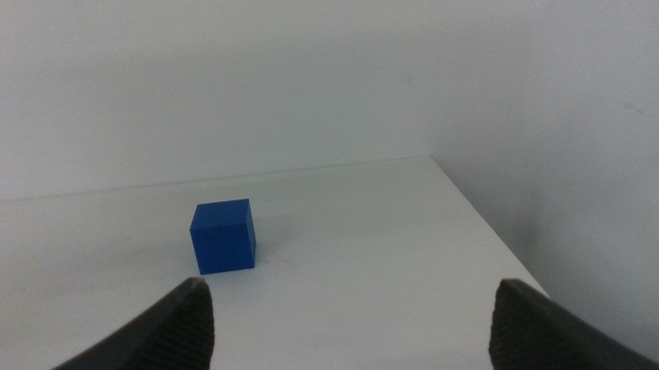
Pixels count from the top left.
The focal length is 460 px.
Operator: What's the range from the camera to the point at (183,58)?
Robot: 59.1 centimeters
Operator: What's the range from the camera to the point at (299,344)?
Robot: 35.4 centimeters
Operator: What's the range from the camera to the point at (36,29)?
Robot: 56.1 centimeters
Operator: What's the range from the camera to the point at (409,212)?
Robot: 53.5 centimeters
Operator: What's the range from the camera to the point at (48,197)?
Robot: 64.6 centimeters
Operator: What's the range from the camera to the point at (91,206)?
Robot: 61.0 centimeters
